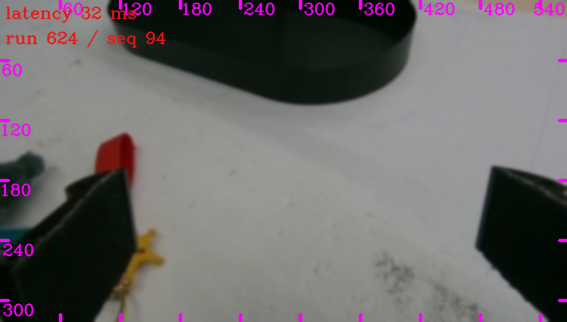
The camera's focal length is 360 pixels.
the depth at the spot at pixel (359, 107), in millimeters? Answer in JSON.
{"answer_mm": 256}
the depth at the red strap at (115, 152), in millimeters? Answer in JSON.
{"answer_mm": 216}
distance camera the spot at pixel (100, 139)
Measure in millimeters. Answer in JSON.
{"answer_mm": 251}
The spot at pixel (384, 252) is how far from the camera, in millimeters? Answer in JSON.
{"answer_mm": 178}
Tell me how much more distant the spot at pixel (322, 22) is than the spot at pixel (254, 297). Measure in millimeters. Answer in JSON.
{"answer_mm": 174}
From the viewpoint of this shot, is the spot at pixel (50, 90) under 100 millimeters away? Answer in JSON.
{"answer": false}
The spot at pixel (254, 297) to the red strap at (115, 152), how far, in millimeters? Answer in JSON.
{"answer_mm": 123}
